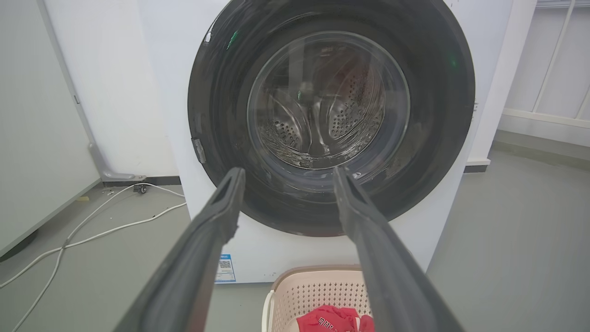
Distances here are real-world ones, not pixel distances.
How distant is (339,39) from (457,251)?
31.01 inches

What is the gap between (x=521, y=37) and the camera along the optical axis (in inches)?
35.27

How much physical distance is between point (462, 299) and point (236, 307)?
0.613 m

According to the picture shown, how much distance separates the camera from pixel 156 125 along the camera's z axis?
1.018 meters

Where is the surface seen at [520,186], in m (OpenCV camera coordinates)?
(1.105, 0.127, 1.038)

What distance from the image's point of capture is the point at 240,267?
59.5 cm

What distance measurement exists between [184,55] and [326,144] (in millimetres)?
324

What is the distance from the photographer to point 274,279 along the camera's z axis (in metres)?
0.620

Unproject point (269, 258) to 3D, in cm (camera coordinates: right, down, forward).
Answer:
(-5.9, 25.6, 58.2)

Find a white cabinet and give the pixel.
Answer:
[27, 139]

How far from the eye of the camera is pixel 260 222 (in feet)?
1.592

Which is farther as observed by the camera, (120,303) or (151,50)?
(120,303)

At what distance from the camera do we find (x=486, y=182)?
3.550ft

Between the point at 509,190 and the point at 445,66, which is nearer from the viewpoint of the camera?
the point at 445,66

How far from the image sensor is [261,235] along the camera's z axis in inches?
21.48

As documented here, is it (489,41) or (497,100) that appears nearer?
(489,41)

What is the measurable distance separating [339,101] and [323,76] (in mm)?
66

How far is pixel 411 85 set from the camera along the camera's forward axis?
15.43 inches
